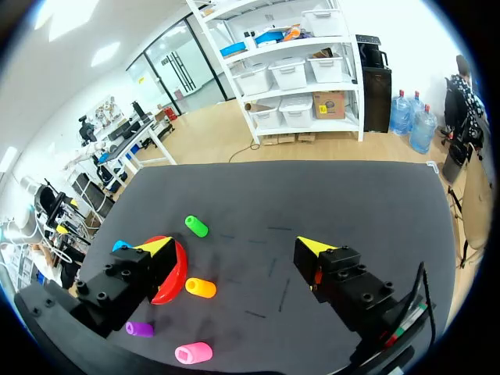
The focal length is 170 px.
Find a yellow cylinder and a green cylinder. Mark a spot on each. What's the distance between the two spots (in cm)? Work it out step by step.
Yellow cylinder: at (201, 288), depth ≈ 21.9 cm
Green cylinder: at (200, 230), depth ≈ 32.6 cm
Offset across the image ≈ 7.4 cm
Depth offset = 32.6 - 21.9 = 10.7 cm
Total distance = √(offset across the image² + depth offset²) = √(7.4² + 10.7²) = 13.0 cm
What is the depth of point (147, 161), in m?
2.641
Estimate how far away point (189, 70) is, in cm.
306.2
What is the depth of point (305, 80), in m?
1.045
